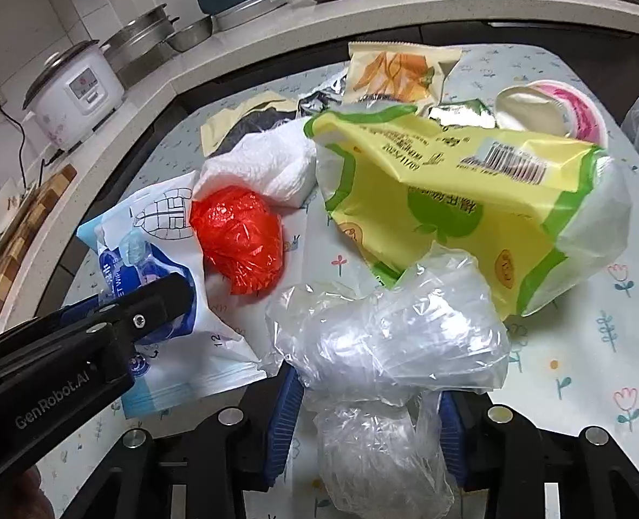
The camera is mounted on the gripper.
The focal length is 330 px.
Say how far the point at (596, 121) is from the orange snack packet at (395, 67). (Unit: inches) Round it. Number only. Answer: 7
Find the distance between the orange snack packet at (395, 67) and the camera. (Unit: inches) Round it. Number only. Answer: 10
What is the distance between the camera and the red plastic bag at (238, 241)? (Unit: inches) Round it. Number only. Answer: 9
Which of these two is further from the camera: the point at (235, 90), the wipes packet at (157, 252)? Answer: point at (235, 90)
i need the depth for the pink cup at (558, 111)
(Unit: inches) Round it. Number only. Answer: 6
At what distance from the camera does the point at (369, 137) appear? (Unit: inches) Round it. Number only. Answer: 6
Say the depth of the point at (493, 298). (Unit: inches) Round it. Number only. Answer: 6
